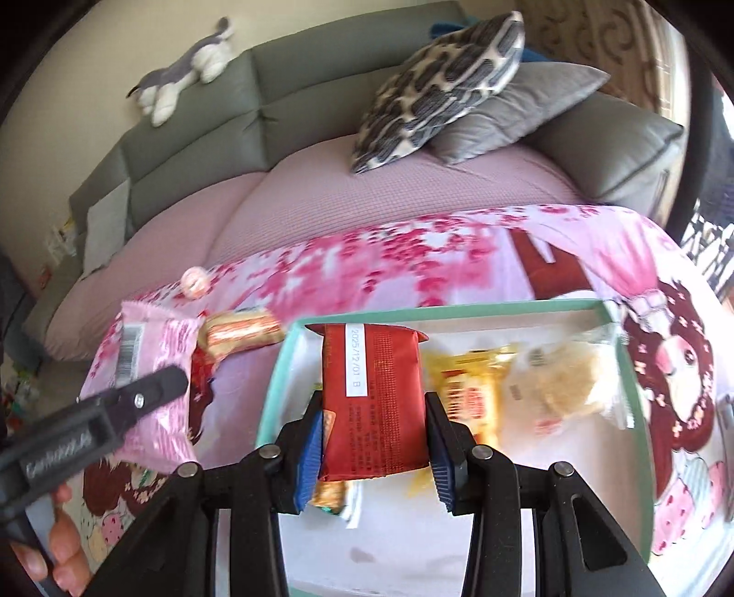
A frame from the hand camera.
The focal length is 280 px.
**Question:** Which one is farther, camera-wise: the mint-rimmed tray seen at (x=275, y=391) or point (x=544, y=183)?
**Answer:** point (x=544, y=183)

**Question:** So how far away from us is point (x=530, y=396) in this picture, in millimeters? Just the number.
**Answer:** 168

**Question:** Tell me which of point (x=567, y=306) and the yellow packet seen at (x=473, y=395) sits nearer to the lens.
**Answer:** yellow packet seen at (x=473, y=395)

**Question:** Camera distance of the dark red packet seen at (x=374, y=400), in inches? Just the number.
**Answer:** 4.0

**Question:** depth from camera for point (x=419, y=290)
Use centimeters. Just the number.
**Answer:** 28.1

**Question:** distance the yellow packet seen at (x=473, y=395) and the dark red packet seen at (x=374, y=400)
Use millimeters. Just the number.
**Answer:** 83

